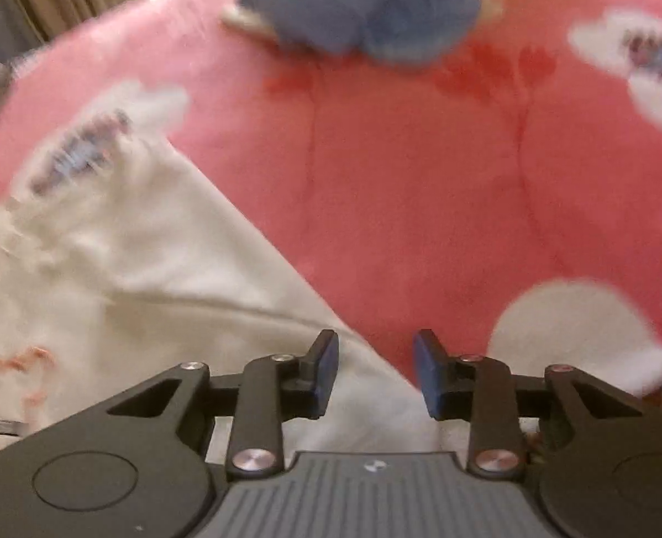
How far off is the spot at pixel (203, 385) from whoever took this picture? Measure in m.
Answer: 0.087 metres
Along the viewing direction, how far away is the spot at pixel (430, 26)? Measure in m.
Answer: 0.349 metres
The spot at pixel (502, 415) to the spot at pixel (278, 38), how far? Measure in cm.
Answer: 40.5 centimetres
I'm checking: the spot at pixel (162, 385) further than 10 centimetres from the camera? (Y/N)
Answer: N
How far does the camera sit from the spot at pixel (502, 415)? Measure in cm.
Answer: 7.0 centimetres
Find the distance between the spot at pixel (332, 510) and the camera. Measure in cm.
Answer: 4.9 centimetres
